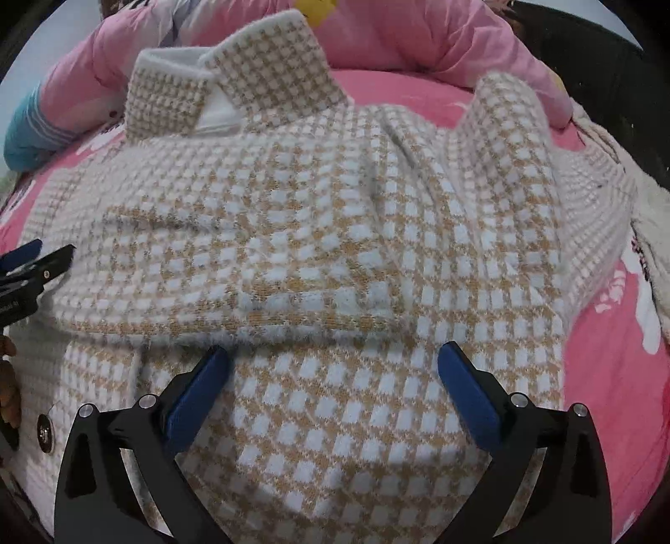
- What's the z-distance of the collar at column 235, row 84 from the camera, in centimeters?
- I'd say 13.2 cm.
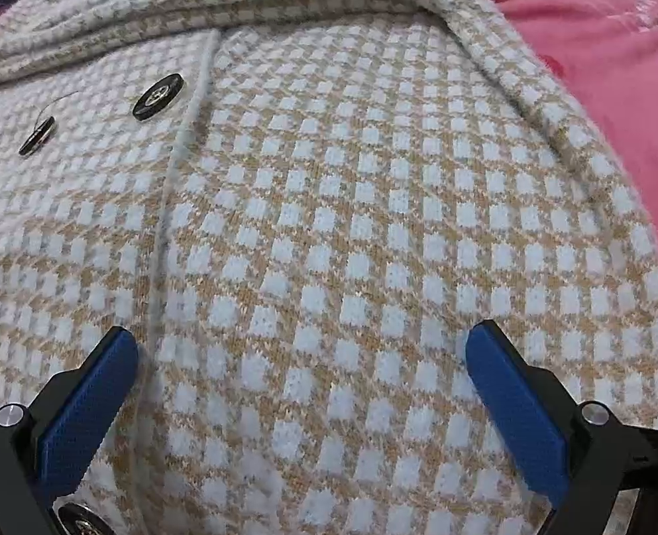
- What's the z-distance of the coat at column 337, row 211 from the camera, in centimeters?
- I'd say 12.2 cm.
